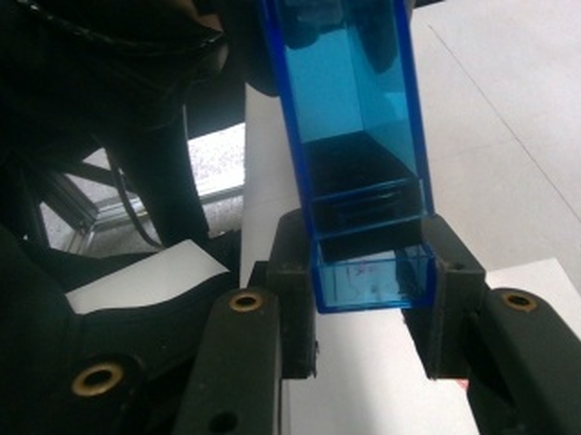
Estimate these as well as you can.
I'd like the distance from the camera to the point at (480, 142). Round it.
Answer: 26 cm.
Which one is less deep in the scene, the point at (471, 89) or the point at (451, 254)?
Answer: The point at (451, 254).
Which one is less deep in the scene, the point at (40, 381) or the point at (491, 401)?
Answer: The point at (491, 401).
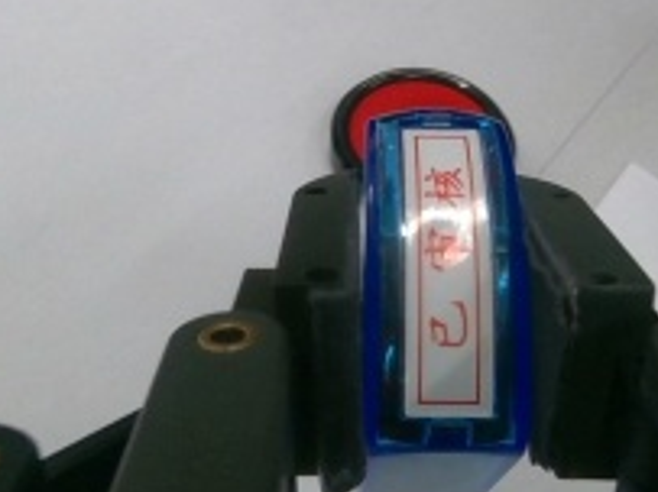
I'd like the distance from the camera to the point at (8, 399). Round it.
Answer: 21 cm.
